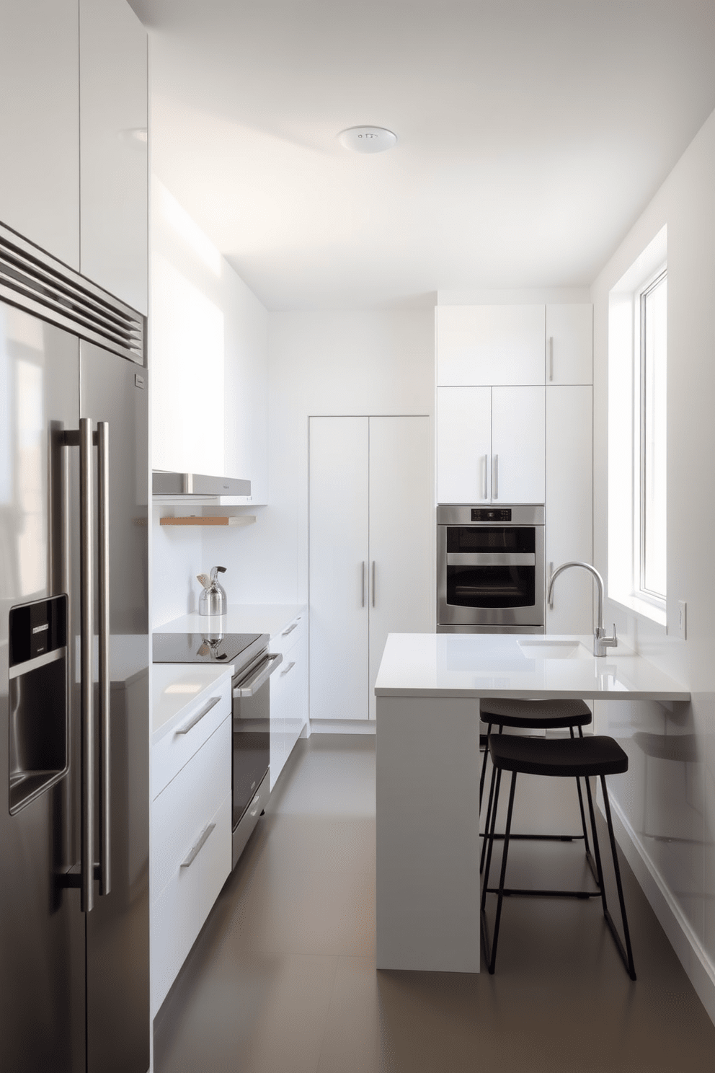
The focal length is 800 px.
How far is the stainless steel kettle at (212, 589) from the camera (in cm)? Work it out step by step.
Edges: (213, 567), (214, 615)
Actual size ≈ 26.4 cm
Size in the image = √((214 − 213)² + (615 − 567)²) = 48 px
Distance from the camera = focal length × actual size ÷ size in the image = 800 × 26.4 ÷ 48 = 440.0 cm
